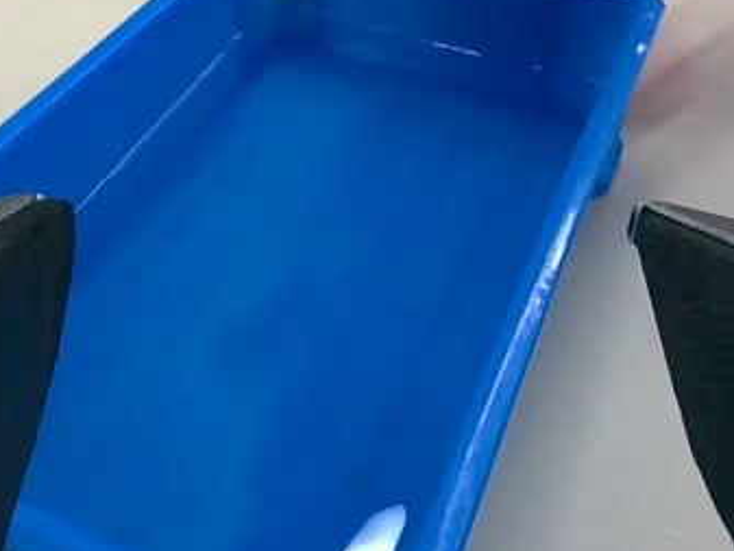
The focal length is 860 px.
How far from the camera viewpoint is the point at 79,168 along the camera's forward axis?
0.288 meters

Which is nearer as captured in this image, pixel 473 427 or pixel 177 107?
pixel 473 427

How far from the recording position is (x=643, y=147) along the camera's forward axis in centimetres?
36.3

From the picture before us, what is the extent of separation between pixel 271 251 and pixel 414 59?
124 millimetres

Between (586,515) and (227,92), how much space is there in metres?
0.227

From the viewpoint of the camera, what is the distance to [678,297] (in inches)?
3.71

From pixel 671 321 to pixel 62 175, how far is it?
23.1 centimetres

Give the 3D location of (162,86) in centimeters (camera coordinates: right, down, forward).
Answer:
(-8.0, -7.3, 32.2)

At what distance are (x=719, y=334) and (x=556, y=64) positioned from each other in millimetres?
276

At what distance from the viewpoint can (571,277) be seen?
0.301 metres

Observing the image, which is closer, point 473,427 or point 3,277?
point 3,277

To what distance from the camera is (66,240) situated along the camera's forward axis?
3.93 inches

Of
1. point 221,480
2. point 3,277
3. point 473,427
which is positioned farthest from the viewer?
point 221,480

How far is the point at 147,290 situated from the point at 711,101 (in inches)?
10.33

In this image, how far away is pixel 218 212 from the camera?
0.316 meters

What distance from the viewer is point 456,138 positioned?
1.146 ft

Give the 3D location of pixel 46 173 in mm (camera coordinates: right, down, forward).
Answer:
(-104, -33, 271)

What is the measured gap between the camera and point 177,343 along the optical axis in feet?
0.891

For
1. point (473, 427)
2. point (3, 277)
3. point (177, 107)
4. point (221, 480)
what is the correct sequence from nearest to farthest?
point (3, 277) < point (473, 427) < point (221, 480) < point (177, 107)

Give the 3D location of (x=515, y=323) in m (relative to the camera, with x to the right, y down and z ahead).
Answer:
(0.033, 0.011, 0.199)

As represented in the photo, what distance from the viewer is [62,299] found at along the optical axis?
0.331 ft

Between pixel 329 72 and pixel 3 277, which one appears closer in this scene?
pixel 3 277

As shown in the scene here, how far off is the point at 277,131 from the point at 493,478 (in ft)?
0.571
